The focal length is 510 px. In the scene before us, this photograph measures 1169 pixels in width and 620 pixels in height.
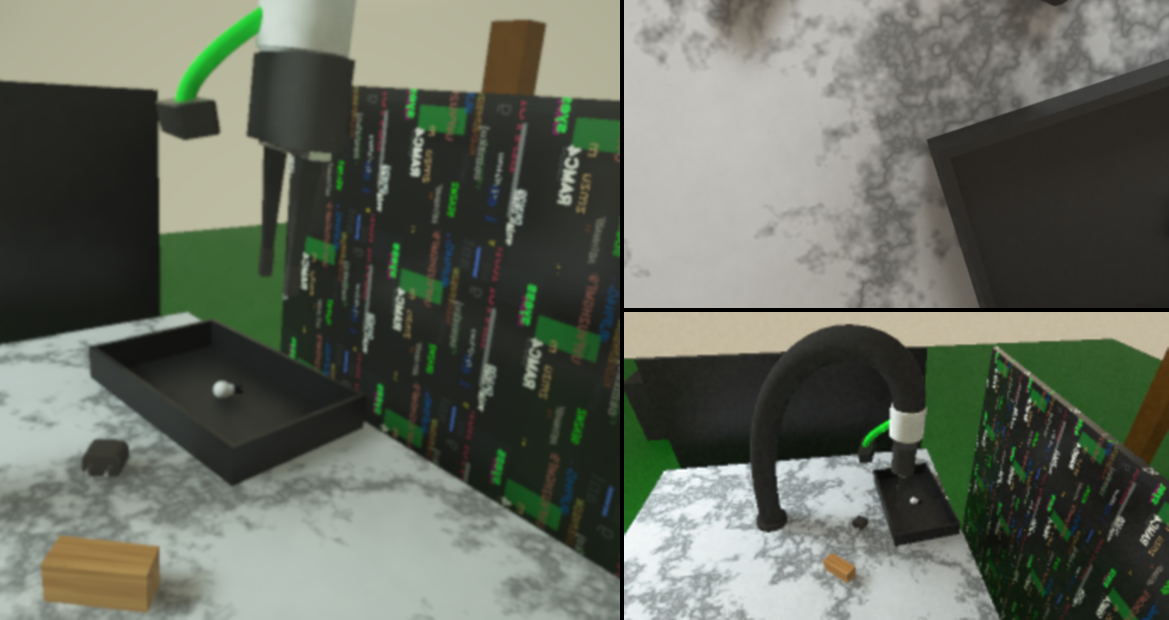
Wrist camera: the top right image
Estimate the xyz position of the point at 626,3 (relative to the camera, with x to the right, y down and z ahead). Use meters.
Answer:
(-0.171, -0.096, 0.311)

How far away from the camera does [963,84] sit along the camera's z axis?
1.114 ft

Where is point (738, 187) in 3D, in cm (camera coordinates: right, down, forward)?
(-10.7, 2.3, 34.0)

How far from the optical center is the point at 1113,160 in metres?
0.35

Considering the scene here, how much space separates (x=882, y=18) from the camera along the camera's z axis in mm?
327

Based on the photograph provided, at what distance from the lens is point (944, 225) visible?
0.36 m

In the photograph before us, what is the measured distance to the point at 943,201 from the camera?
0.35 m

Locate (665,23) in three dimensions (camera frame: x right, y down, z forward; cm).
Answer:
(-14.8, -8.4, 31.6)

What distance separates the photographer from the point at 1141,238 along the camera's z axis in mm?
368

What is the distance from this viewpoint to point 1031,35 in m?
0.34

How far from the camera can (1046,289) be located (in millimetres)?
369

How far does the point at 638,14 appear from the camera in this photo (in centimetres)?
31.3
